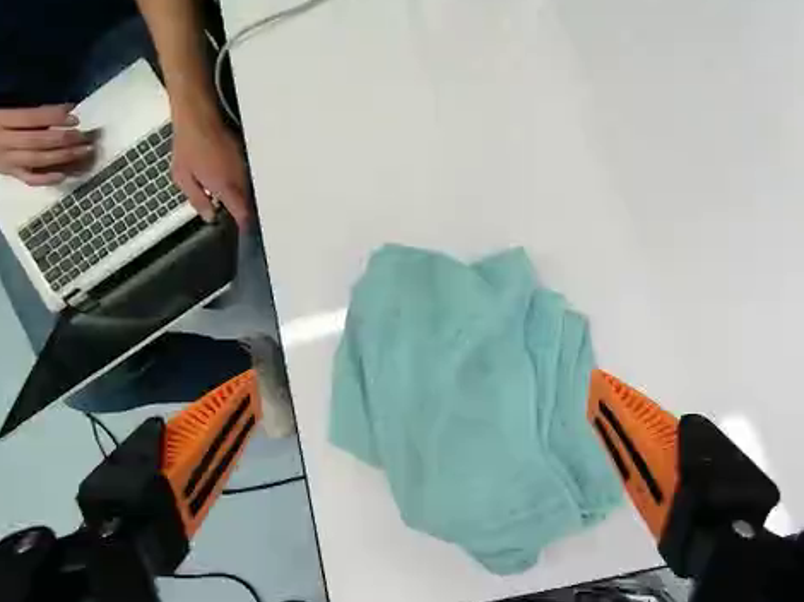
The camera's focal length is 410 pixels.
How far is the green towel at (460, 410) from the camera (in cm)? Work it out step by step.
Actual size ≈ 16.4 cm
Opposite edges: (388, 477), (570, 311)
Size in the image = √((570 − 388)² + (477 − 311)²) = 246 px
Depth = focal length × actual size ÷ size in the image = 410 × 16.4 ÷ 246 = 27.3 cm
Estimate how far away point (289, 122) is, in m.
0.371
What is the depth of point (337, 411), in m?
0.305
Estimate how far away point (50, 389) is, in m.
0.435
